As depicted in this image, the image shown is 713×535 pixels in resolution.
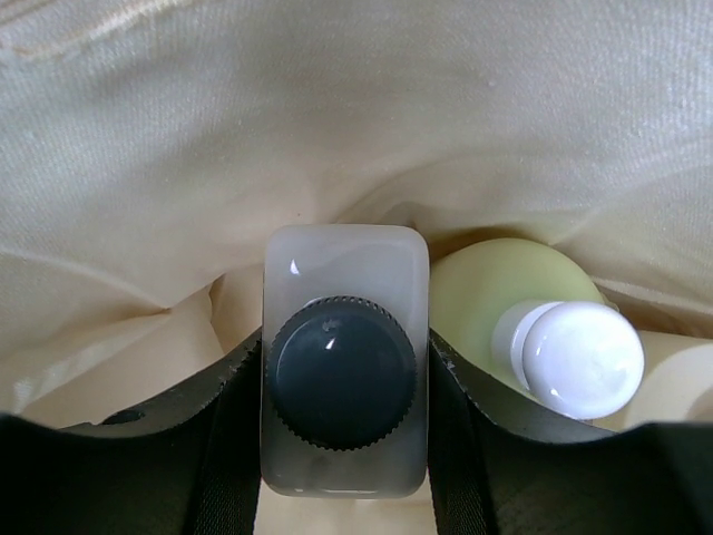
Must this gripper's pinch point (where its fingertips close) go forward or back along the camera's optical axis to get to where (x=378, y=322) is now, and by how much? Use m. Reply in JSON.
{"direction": "back", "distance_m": 0.054}

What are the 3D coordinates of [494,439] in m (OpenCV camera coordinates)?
(0.020, 0.025, 0.064)

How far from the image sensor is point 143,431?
0.062 metres

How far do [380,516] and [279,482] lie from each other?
17.1 cm

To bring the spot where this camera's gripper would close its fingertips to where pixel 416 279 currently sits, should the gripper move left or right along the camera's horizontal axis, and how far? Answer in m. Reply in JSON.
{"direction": "right", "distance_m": 0.019}

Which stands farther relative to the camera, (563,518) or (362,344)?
(362,344)

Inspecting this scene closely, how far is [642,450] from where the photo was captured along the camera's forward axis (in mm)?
37

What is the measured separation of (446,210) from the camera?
0.160 metres

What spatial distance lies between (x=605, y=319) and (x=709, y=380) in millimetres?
66

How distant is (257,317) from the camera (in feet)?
0.810

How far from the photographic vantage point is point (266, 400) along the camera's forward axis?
11.2cm

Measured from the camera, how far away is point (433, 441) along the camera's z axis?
0.354 feet

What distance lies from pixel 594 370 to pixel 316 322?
0.234ft

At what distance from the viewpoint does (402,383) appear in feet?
0.308

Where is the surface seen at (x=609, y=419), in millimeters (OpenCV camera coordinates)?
(90, 53, 154)

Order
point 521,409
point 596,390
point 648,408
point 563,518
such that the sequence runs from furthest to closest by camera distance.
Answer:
point 648,408, point 596,390, point 521,409, point 563,518

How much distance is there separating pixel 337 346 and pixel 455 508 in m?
0.040

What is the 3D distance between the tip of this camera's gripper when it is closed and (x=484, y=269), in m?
0.055

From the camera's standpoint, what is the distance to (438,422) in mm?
103

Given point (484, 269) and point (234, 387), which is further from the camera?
point (484, 269)

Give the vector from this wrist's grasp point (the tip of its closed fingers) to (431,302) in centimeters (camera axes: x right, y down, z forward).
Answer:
(3.2, -0.8, 1.5)

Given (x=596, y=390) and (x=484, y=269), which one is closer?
(x=596, y=390)

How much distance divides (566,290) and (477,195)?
46 mm

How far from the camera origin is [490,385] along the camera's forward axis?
3.68 inches

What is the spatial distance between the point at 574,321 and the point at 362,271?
0.181 feet

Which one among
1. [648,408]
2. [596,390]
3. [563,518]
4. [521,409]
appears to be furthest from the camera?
[648,408]

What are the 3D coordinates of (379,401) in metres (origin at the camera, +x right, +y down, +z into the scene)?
(0.005, 0.028, 0.093)
